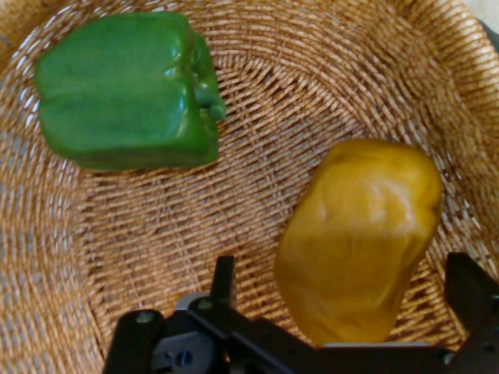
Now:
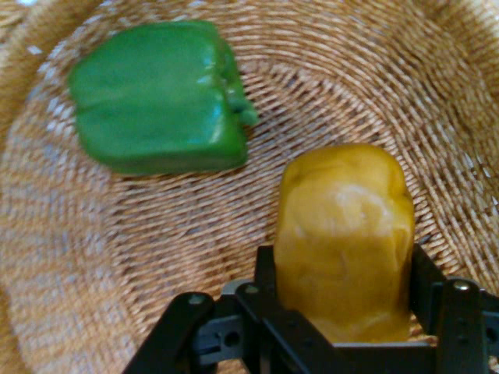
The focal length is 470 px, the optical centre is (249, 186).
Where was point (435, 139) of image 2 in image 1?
[407, 140]
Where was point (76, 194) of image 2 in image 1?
[44, 189]
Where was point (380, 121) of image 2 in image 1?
[354, 120]
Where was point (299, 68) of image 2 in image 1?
[275, 65]
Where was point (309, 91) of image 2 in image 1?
[283, 88]
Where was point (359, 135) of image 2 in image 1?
[331, 134]
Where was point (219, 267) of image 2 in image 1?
[187, 268]
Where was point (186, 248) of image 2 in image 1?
[154, 247]
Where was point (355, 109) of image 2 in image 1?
[329, 107]
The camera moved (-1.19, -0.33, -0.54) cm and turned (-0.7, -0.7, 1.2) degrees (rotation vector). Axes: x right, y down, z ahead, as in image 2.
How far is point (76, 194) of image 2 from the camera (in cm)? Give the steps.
Same point in image 1: (44, 189)
Lens distortion: small
With the camera's turn undone = (44, 189) rotated by (0.7, 0.7, -1.2) degrees = (51, 187)
Parallax in x = 51 - 76 = -25 px
Pixels from centre = 51 - 249 = -198 px
Depth = (focal length · move right - pixels from centre · move ahead) / parallax = (470 · (-1.19) - (-198) · (-0.54)) / (-25) = (-559.3 - 106.92) / (-25) = -666.22 / (-25) = 26.6 cm
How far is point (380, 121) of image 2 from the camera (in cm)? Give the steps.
Same point in image 1: (354, 120)
Lens distortion: small
With the camera's turn undone = (354, 120) rotated by (0.7, 0.7, -1.2) degrees = (359, 112)
Parallax in x = 359 - 380 = -21 px
Pixels from centre = 359 - 249 = 110 px
Depth = (focal length · move right - pixels from centre · move ahead) / parallax = (470 · (-1.19) - 110 · (-0.54)) / (-21) = (-559.3 - (-59.4)) / (-21) = -499.9 / (-21) = 23.8 cm
